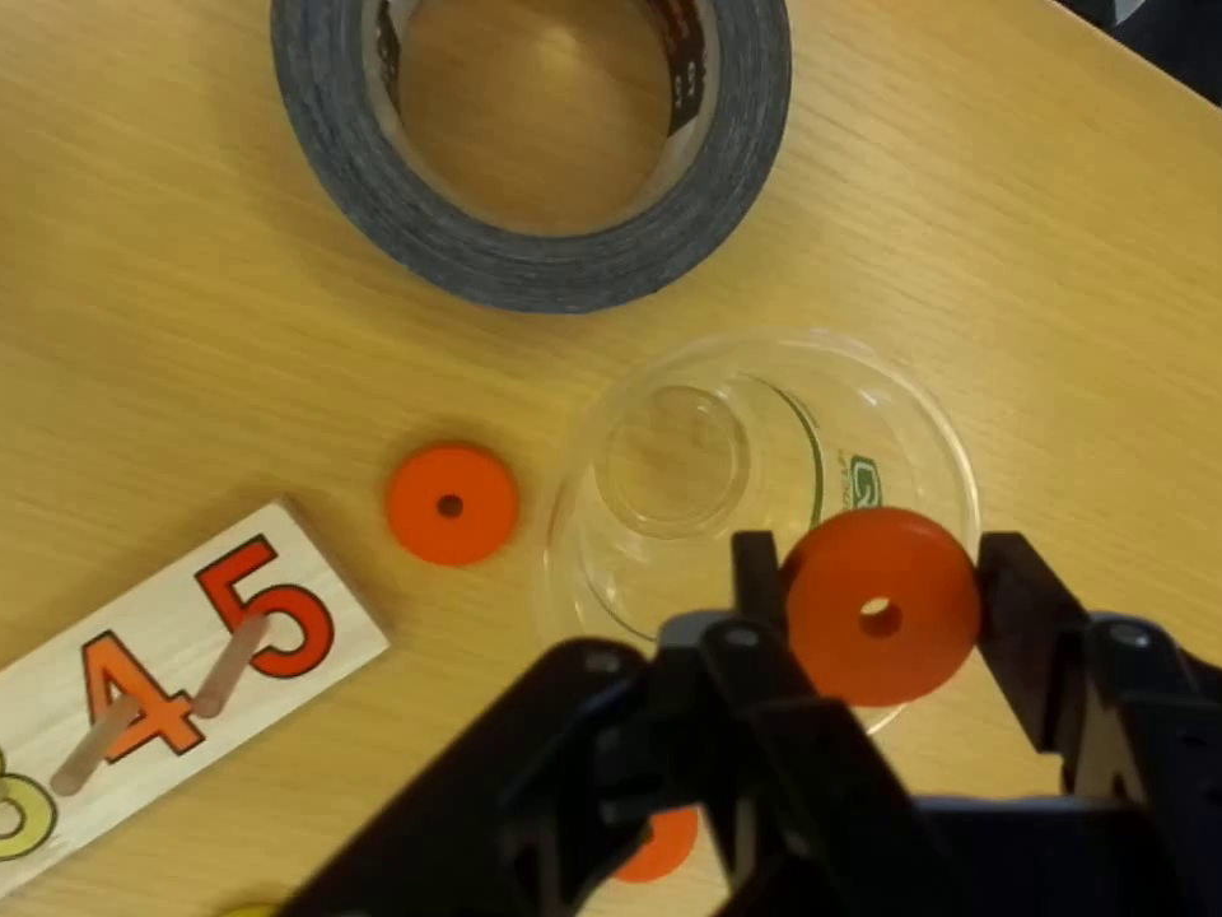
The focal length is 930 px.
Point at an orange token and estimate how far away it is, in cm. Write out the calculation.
Pixel: (881, 625)
Opposite edges: (870, 508), (894, 705)
Size in the image = sqrt((894 - 870)^2 + (705 - 508)^2) = 198 px
Actual size: about 3.6 cm
Depth = focal length * actual size / size in the image = 930 * 3.6 / 198 = 16.9 cm
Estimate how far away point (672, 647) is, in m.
0.132
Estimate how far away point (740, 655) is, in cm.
12.2
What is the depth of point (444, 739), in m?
0.294
